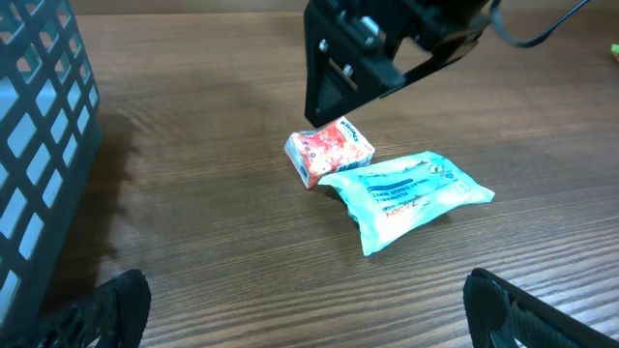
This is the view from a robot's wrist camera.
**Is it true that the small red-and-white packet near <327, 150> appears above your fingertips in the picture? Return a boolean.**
true

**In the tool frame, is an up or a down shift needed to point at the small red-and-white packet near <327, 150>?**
down

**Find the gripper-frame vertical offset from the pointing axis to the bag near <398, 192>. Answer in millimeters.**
down: 57 millimeters

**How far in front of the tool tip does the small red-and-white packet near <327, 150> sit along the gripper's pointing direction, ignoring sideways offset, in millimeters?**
196 millimeters

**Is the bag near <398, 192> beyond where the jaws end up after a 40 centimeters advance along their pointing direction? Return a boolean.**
false

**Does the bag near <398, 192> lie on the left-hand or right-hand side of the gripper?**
right

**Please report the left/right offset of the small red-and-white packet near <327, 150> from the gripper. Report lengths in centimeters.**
right: 1.6 centimeters

